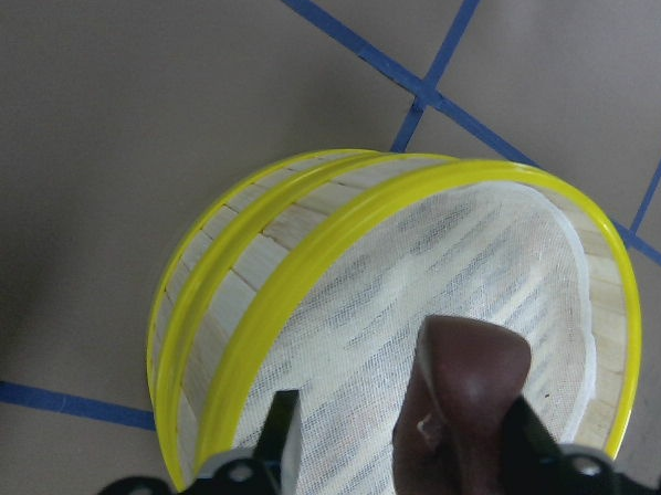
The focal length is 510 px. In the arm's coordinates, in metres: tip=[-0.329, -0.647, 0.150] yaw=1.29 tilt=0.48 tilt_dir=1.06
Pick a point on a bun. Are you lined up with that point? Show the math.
Bun: pixel (470, 401)
Going straight down, the gripper lands at: (396, 415)
Error right in the image ~ 0.009 m
Error up in the image ~ 0.015 m
Image right, in the arm's axes = (cos(yaw), sin(yaw)) = (cos(1.29), sin(1.29)) = (0.277, 0.961)
Image up, in the arm's axes = (-sin(yaw), cos(yaw)) = (-0.961, 0.277)
Move = error right * image right + error up * image up = 0.009 * (0.277, 0.961) + 0.015 * (-0.961, 0.277) = (-0.012, 0.013) m
Goal = tip + move = (-0.329, -0.647) + (-0.012, 0.013) = (-0.341, -0.634) m
Length of the move = sqrt((-0.012)**2 + 0.013**2) = 0.018 m
Lined up (within 0.02 m)? 0.018 < 0.02, so yes
